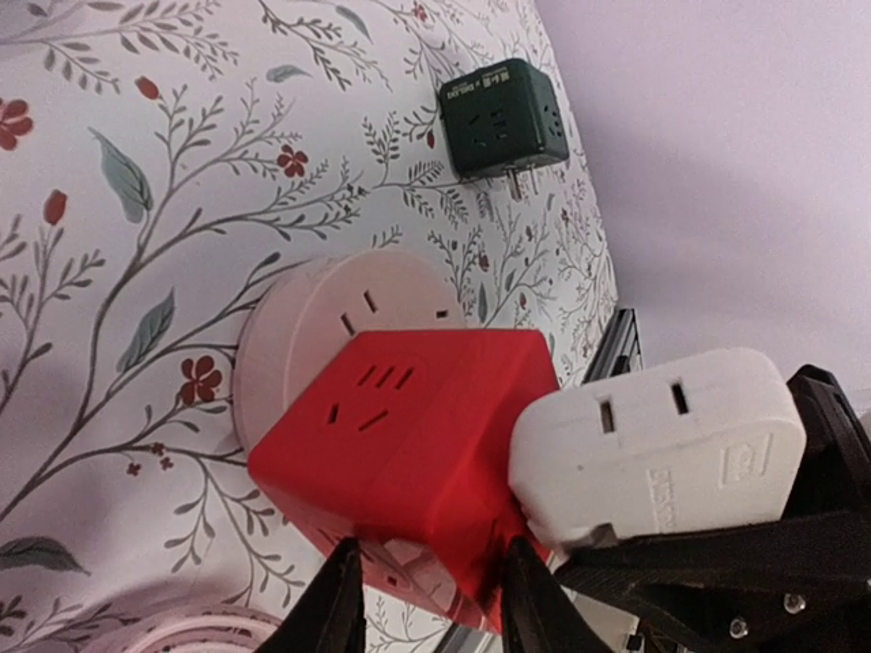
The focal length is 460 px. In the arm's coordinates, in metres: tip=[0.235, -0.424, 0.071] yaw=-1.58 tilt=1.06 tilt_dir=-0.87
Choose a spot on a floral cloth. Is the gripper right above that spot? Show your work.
Floral cloth: pixel (198, 146)
Where the gripper would land: (432, 559)
Offset right in the image ~ -0.029 m
Offset up in the image ~ 0.114 m
Image right, in the arm's axes = (cos(yaw), sin(yaw)) = (cos(-1.58), sin(-1.58)) = (-0.009, -1.000)
Image up, in the arm's axes = (-sin(yaw), cos(yaw)) = (1.000, -0.009)
Move = offset right * image right + offset up * image up = -0.029 * (-0.009, -1.000) + 0.114 * (1.000, -0.009) = (0.114, 0.028) m
New position = tip + move = (0.235, -0.424) + (0.114, 0.028) = (0.349, -0.396) m
Length of the move = sqrt(0.114**2 + 0.028**2) = 0.117 m
Lined up (within 0.02 m)? 0.117 >= 0.02, so no
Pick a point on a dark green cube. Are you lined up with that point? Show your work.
Dark green cube: pixel (500, 109)
Where the gripper would land: (432, 559)
Offset right in the image ~ 0.110 m
Offset up in the image ~ 0.188 m
Image right, in the arm's axes = (cos(yaw), sin(yaw)) = (cos(-1.58), sin(-1.58)) = (-0.009, -1.000)
Image up, in the arm's axes = (-sin(yaw), cos(yaw)) = (1.000, -0.009)
Move = offset right * image right + offset up * image up = 0.110 * (-0.009, -1.000) + 0.188 * (1.000, -0.009) = (0.187, -0.112) m
New position = tip + move = (0.235, -0.424) + (0.187, -0.112) = (0.422, -0.536) m
Length of the move = sqrt(0.187**2 + (-0.112)**2) = 0.218 m
Lined up (within 0.02 m)? 0.218 >= 0.02, so no
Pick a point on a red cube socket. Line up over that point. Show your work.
Red cube socket: pixel (388, 455)
Where the gripper would land: (432, 559)
Offset right in the image ~ -0.008 m
Offset up in the image ~ 0.024 m
Image right, in the arm's axes = (cos(yaw), sin(yaw)) = (cos(-1.58), sin(-1.58)) = (-0.009, -1.000)
Image up, in the arm's axes = (-sin(yaw), cos(yaw)) = (1.000, -0.009)
Move = offset right * image right + offset up * image up = -0.008 * (-0.009, -1.000) + 0.024 * (1.000, -0.009) = (0.024, 0.008) m
New position = tip + move = (0.235, -0.424) + (0.024, 0.008) = (0.259, -0.416) m
Length of the move = sqrt(0.024**2 + 0.008**2) = 0.025 m
Lined up before moving (within 0.02 m)? 0.025 >= 0.02, so no
